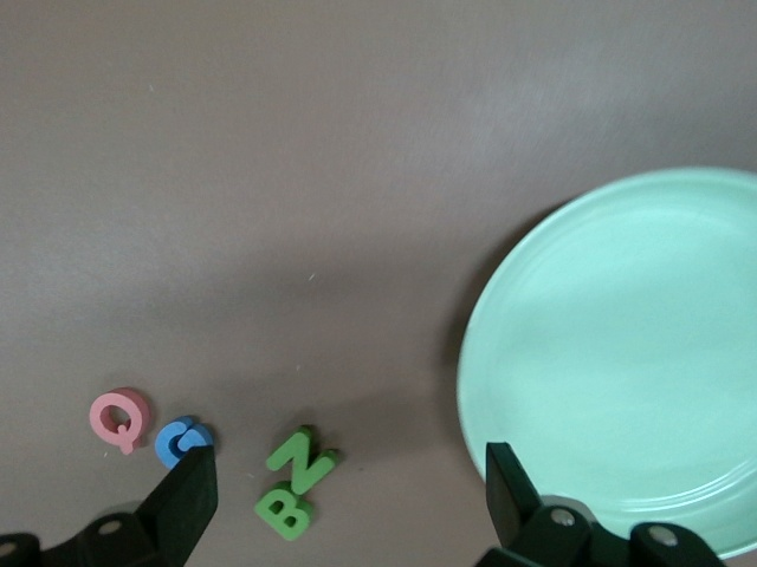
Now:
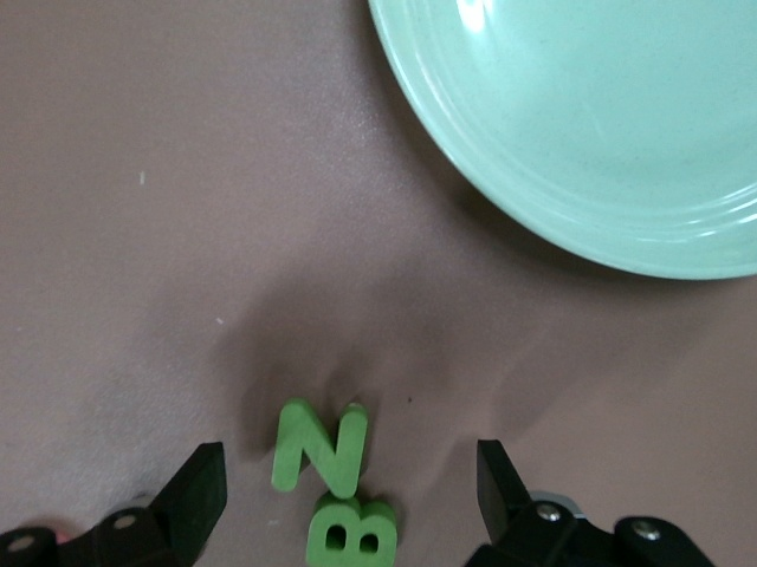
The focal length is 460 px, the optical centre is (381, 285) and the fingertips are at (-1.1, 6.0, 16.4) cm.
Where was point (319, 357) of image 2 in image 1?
[332, 418]
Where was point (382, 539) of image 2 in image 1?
[298, 524]
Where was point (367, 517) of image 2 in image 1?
[298, 508]
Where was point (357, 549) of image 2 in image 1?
[283, 520]
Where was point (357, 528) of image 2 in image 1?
[290, 510]
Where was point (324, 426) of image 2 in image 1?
[310, 452]
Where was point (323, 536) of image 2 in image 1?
[271, 502]
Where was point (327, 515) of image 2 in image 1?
[280, 494]
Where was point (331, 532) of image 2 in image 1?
[276, 503]
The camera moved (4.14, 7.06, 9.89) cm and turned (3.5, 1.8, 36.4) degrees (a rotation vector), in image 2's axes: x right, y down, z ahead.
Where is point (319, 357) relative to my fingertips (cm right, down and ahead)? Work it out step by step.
Match in image 1: (332, 418)
Lens distortion: small
Corrected for the turn = (332, 418) rotated by (-3.5, -1.8, -36.4) degrees = (416, 455)
Shift in y = 455 - 357 = 98 px
Pixels from centre = 455 - 285 = 170 px
Depth = (focal length * move down - pixels from centre * move ahead) / shift = (460 * 7.06 - 170 * 9.89) / 98 = (3247.6 - 1681.3) / 98 = 1566.3 / 98 = 16.0 cm
Right of the camera = (x - centre x) * depth / focal length = (319 - 381) * 16.0 / 460 = -2.2 cm
Down from the camera = (y - centre y) * depth / focal length = (357 - 285) * 16.0 / 460 = 2.5 cm
From the fingertips = (right, down, depth) - fingertips = (-2.2, 2.5, 16.0) - (-1.1, 6.0, 16.4) = (-1.1, -3.5, -0.4) cm
If I closed now, would that point be between the fingertips? no
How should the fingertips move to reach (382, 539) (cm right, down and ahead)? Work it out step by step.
Match in image 1: (298, 524)
Lens distortion: small
Corrected for the turn = (298, 524) rotated by (-3.5, -1.8, -36.4) degrees = (454, 567)
Shift in x = 454 - 382 = 72 px
Pixels from centre = 454 - 381 = 73 px
Depth = (focal length * move right - pixels from centre * move ahead) / shift = (460 * 4.14 - 73 * 9.89) / 72 = (1904.4 - 721.97) / 72 = 1182.43 / 72 = 16.4 cm
Right of the camera ~ 0.1 cm
Down from the camera ~ 9.2 cm
From the fingertips = (right, down, depth) - fingertips = (0.1, 9.2, 16.4) - (-1.1, 6.0, 16.4) = (1.2, 3.2, 0.0) cm
If I closed now, would that point be between the fingertips? no
